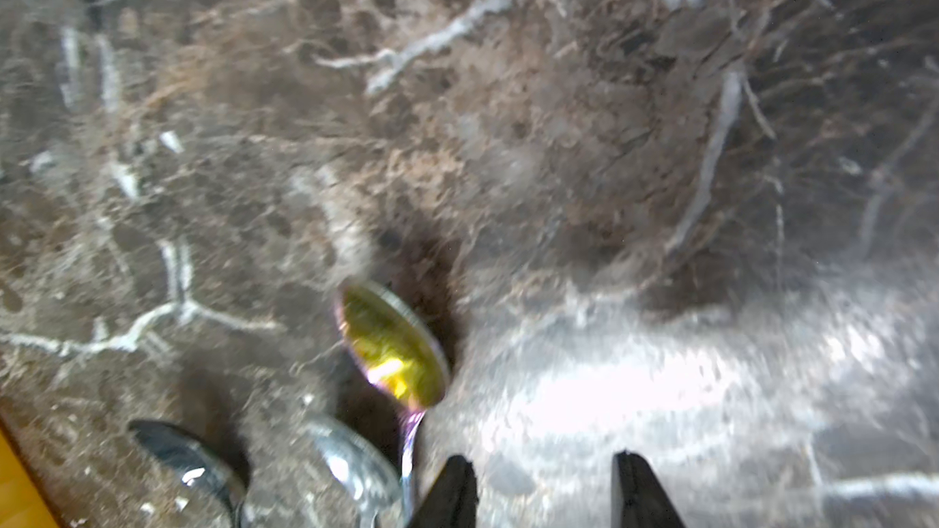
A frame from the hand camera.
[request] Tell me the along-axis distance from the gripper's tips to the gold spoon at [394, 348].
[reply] Approximately 3.8 cm.
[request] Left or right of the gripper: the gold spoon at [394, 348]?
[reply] Left.
